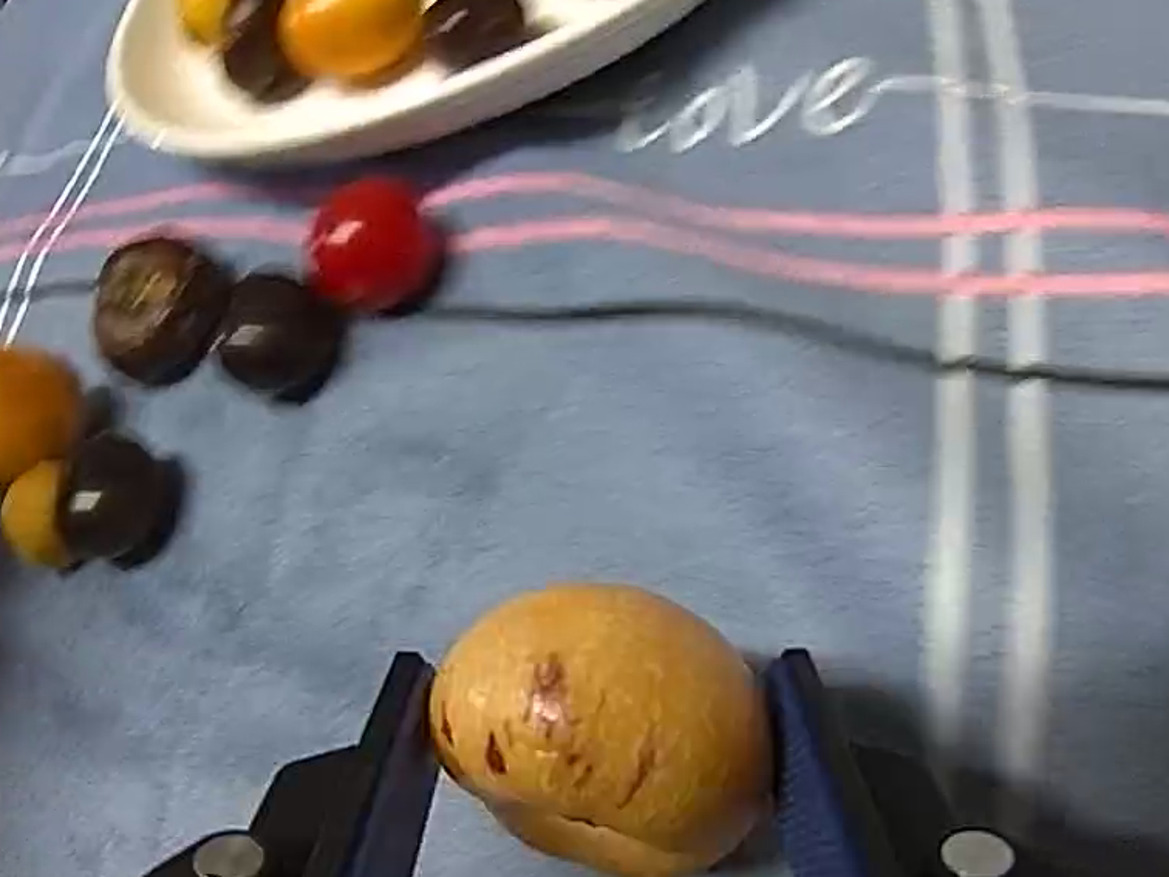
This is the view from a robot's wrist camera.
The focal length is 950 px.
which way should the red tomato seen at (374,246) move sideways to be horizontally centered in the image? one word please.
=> right
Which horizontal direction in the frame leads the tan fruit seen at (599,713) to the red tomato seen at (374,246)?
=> left
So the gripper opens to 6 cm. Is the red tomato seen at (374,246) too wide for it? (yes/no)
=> no
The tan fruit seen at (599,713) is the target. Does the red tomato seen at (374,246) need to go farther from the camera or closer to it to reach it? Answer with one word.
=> closer
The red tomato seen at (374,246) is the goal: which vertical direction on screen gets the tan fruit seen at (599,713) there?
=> up
